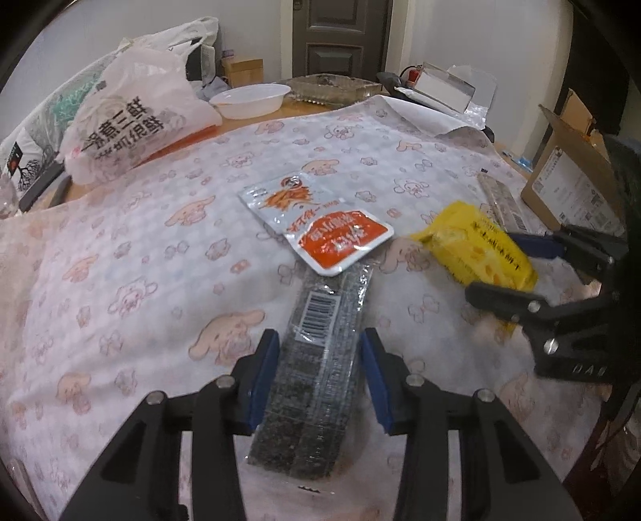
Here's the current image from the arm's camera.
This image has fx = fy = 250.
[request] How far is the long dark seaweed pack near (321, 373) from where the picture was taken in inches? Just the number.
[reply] 4.6
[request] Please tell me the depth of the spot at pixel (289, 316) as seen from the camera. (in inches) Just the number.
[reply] 5.4
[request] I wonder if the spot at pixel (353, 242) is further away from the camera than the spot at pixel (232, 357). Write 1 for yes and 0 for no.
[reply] 1
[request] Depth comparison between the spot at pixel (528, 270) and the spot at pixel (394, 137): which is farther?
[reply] spot at pixel (394, 137)
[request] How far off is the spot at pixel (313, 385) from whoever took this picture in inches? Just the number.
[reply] 4.5
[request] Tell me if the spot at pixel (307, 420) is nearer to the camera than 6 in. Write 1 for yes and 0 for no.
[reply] 1
